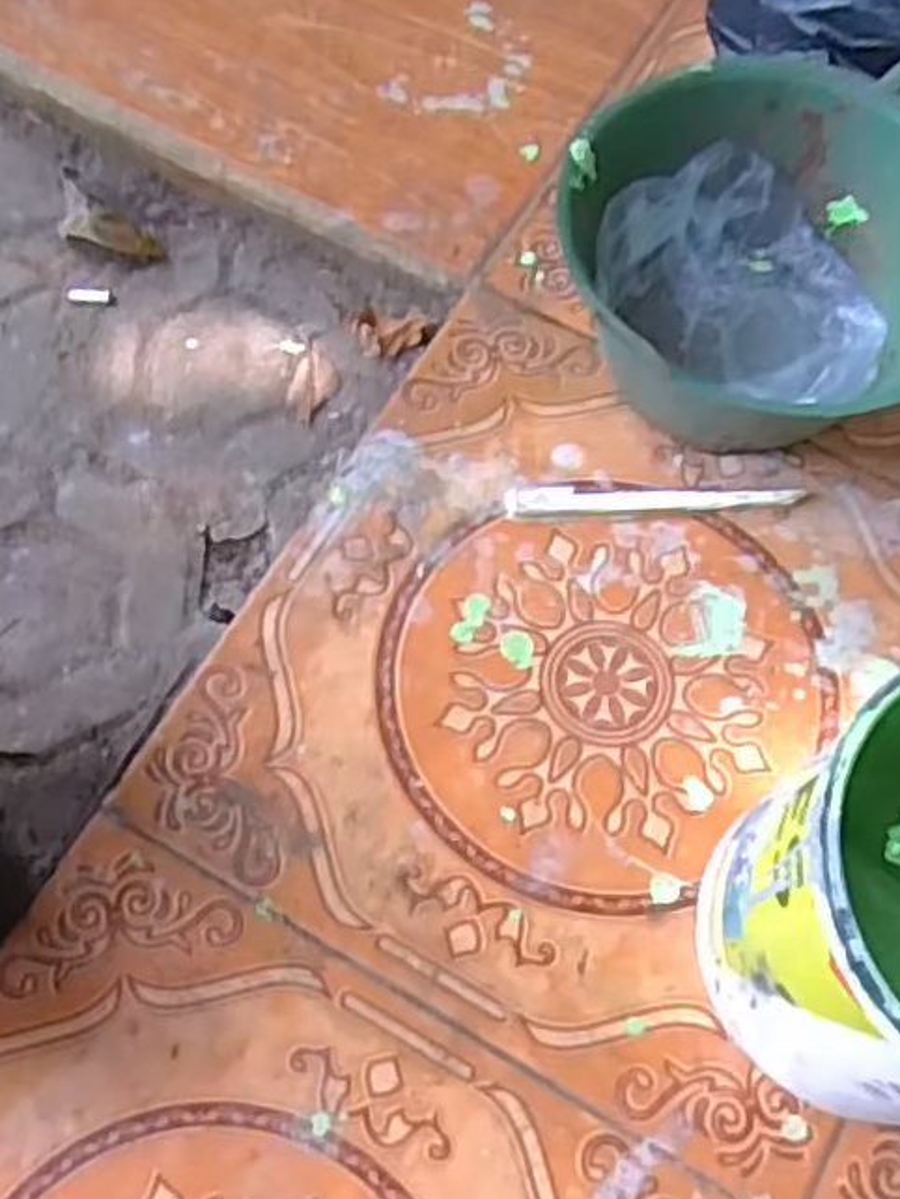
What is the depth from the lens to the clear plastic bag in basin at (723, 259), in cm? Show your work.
Edge pixels: (647, 175), (828, 406)
True span parallel to the image plane ≈ 17.6 cm
Span in pixels = √((828 − 647)² + (406 − 175)²) = 293 px
Focal length ≈ 1100 px
Depth = focal length × true span ÷ span in pixels = 1100 × 17.6 ÷ 293 = 66.1 cm
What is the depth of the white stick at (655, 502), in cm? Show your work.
Edge pixels: (502, 500), (804, 500)
True span parallel to the image plane ≈ 17.6 cm
Span in pixels = 804 − 502 = 302 px
Depth = focal length × true span ÷ span in pixels = 1100 × 17.6 ÷ 302 = 64.1 cm
